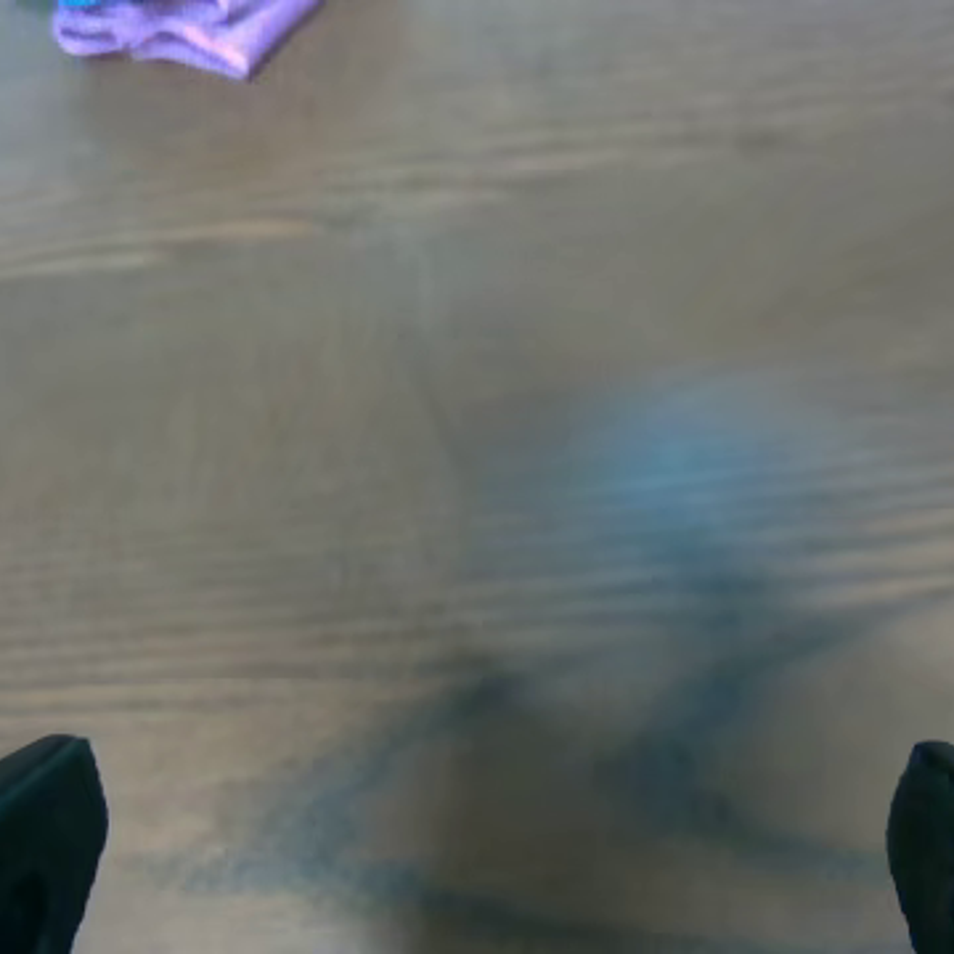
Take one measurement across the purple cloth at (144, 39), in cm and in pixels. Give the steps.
True span ~ 11.0 cm
Opposite edges: (56, 39), (284, 39)
Span in pixels = 284 - 56 = 228 px
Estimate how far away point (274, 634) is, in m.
0.246
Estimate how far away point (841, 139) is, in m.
0.321
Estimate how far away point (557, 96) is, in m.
0.352
